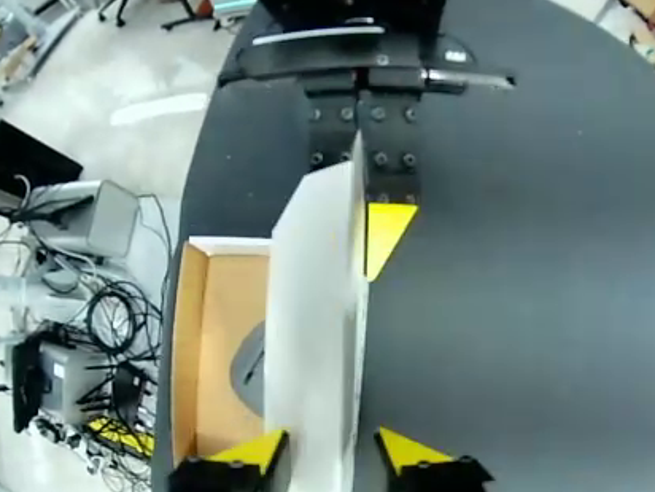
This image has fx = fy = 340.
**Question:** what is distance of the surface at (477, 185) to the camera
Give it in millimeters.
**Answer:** 285 mm

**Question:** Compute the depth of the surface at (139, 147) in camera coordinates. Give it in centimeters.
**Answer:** 123.2 cm

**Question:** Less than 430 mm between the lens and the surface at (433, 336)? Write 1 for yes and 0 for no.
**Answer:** 1

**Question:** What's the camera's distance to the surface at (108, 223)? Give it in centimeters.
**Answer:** 89.0 cm

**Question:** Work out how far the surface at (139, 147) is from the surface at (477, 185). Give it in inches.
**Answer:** 54.7 in

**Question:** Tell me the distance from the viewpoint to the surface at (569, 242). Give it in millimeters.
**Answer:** 267 mm

